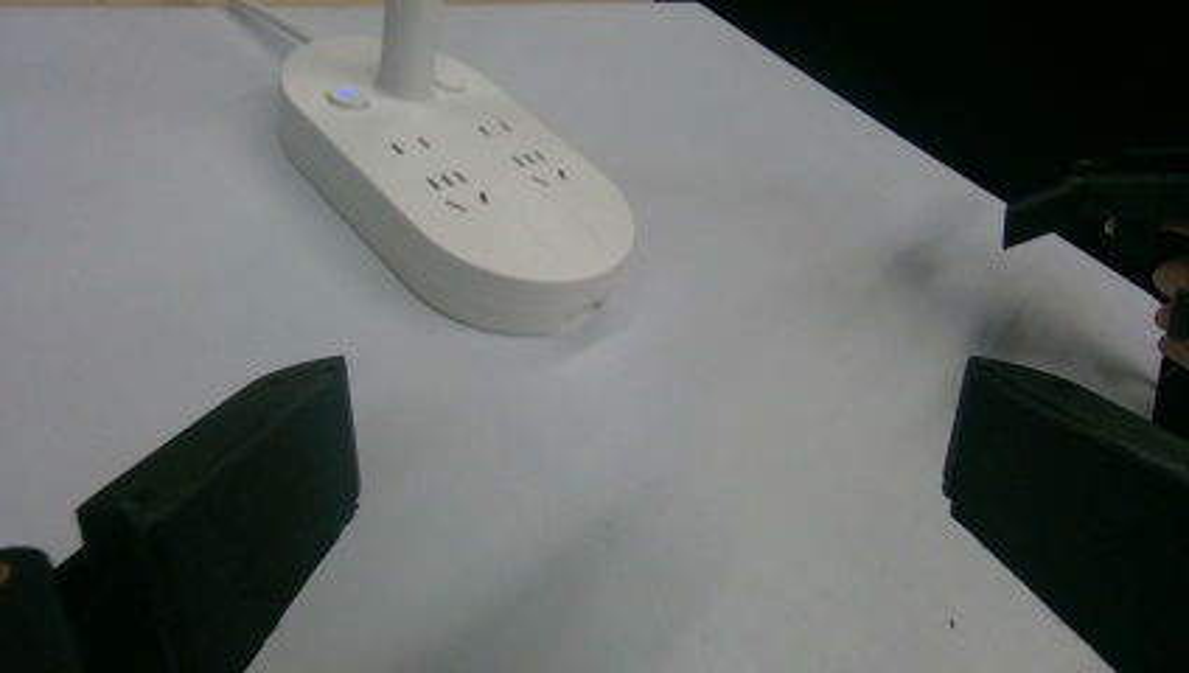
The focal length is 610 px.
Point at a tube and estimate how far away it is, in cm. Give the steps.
Position in the image: (408, 49)
Edge pixels: (383, 45), (436, 51)
Span in pixels = sqrt((436 - 383)^2 + (51 - 45)^2) = 53 px
Physical span: about 2.1 cm
Depth = focal length * physical span / span in pixels = 610 * 2.1 / 53 = 24.2 cm
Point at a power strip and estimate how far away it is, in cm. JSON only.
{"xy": [458, 180], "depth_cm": 23.9}
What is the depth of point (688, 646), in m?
0.182
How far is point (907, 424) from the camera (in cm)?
28.2
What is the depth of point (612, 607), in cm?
18.2
